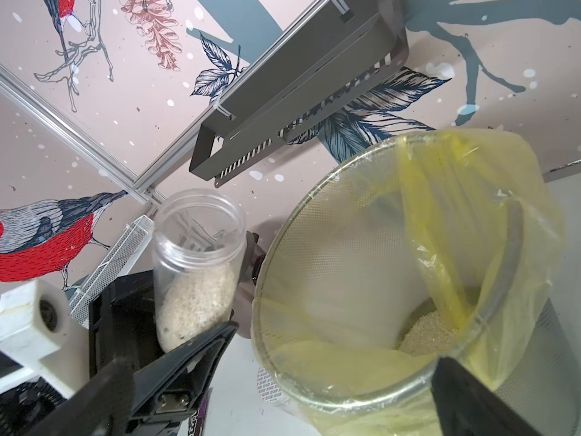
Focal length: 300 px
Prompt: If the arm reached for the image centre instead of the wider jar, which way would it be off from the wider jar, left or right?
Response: Right

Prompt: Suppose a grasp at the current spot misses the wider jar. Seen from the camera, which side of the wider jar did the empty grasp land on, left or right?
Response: Right

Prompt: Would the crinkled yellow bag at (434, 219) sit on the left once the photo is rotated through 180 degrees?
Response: Yes

